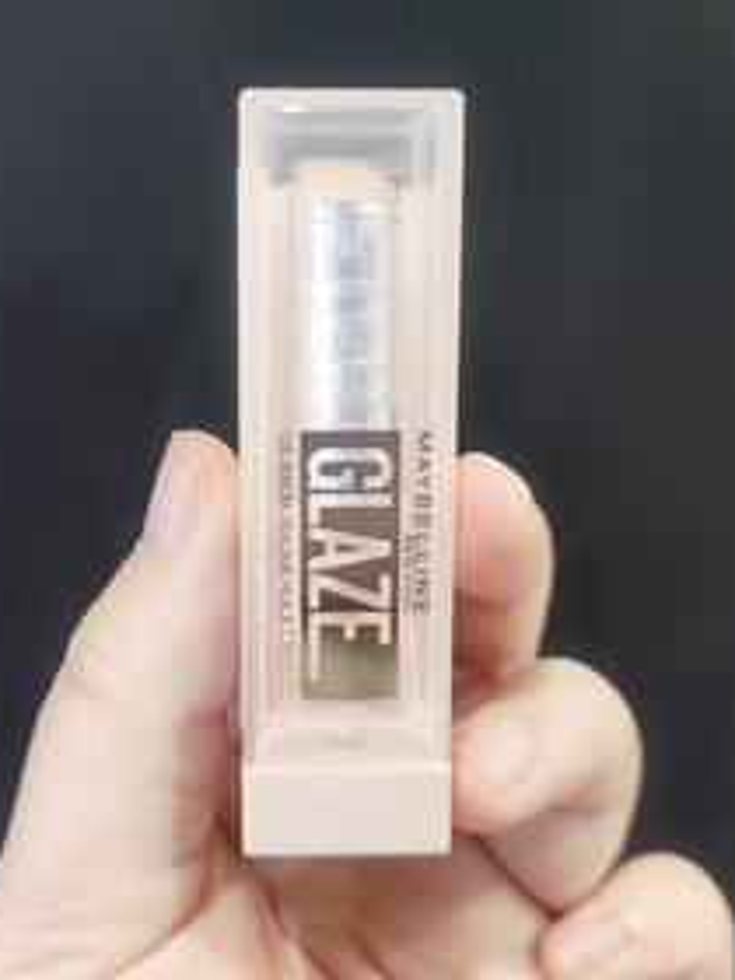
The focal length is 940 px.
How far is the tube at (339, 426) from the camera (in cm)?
10.3
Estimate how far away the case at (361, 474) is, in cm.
10.3
